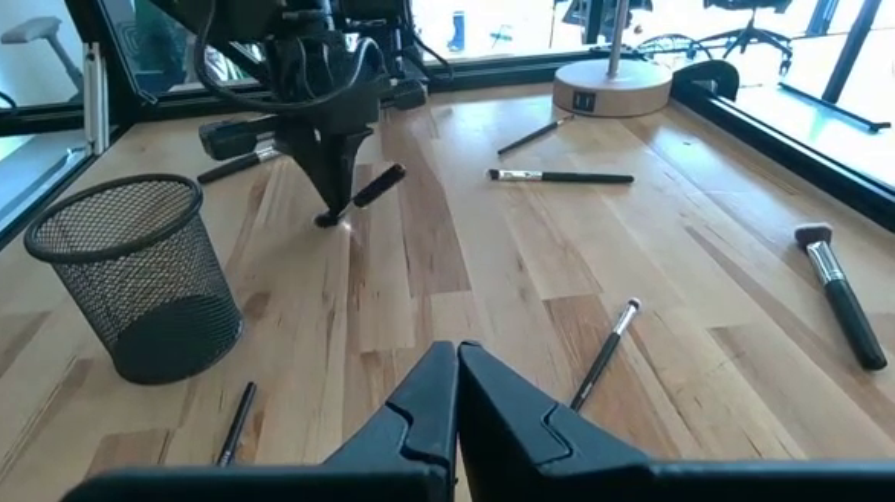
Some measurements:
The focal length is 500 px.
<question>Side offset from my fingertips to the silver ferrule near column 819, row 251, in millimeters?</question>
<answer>right: 267</answer>
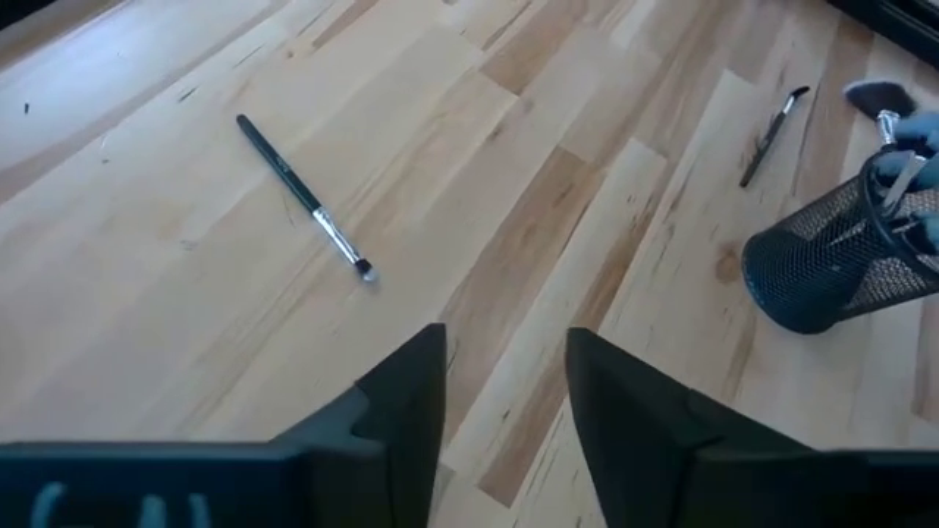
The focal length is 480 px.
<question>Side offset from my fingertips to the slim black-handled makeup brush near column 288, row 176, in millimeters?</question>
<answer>left: 122</answer>
